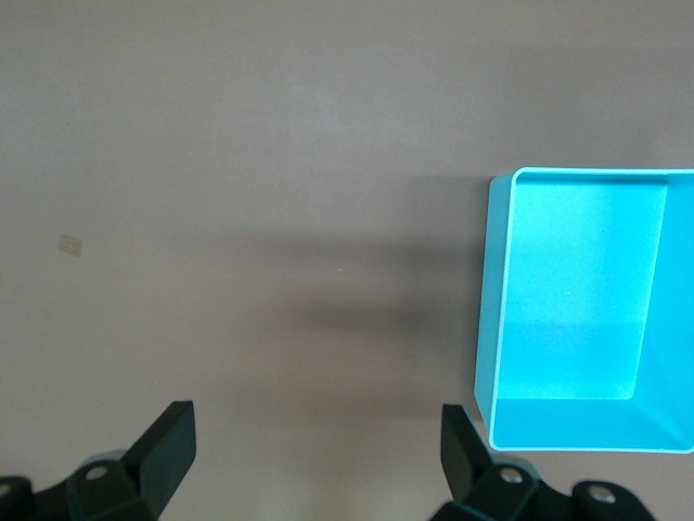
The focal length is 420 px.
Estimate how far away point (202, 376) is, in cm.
57.9
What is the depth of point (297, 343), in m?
0.568
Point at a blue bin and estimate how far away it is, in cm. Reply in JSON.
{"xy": [587, 346], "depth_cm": 56.0}
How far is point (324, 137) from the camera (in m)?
0.515
